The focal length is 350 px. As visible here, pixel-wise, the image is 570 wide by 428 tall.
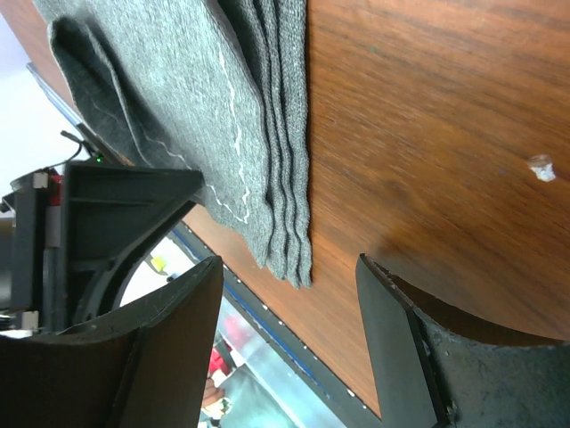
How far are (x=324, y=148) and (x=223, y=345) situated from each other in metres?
0.98

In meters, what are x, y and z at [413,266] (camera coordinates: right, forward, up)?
(0.047, 0.134, -0.018)

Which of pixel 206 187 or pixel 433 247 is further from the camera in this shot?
pixel 206 187

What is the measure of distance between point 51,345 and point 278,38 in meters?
0.10

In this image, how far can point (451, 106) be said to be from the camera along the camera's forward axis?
8.5cm

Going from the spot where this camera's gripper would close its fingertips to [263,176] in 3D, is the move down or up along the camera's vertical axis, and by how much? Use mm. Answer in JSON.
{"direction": "up", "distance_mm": 37}

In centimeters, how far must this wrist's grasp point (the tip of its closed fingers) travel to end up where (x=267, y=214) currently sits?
4.2

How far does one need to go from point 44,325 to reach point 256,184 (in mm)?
137

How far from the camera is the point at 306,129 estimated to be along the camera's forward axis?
0.13m

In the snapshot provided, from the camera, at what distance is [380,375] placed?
110 mm

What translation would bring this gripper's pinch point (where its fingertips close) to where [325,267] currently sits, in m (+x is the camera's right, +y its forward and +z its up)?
(0.020, 0.045, -0.008)

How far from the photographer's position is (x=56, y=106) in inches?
26.75

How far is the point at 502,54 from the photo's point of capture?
0.229ft

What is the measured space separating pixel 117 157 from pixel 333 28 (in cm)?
50.2

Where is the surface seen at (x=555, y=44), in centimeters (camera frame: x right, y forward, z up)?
(4.8, 6.3, 3.2)

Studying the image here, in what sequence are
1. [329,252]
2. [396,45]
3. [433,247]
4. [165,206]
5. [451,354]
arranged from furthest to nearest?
[165,206], [329,252], [433,247], [396,45], [451,354]

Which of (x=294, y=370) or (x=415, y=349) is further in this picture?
(x=294, y=370)

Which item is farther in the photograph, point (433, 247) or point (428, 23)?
point (433, 247)

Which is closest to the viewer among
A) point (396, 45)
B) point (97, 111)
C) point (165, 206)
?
point (396, 45)

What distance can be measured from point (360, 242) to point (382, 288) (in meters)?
0.05

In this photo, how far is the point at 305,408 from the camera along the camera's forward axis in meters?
0.55

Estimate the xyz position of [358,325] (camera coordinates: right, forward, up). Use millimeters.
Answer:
(40, 211, -64)

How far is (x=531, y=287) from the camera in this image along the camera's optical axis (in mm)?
99

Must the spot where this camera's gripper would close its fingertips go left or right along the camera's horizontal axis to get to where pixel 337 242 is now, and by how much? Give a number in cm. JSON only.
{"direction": "right", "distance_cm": 2.3}

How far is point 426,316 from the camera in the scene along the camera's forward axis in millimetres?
82

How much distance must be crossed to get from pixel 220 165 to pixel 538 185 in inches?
6.18

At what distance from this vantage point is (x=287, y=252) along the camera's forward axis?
0.21m
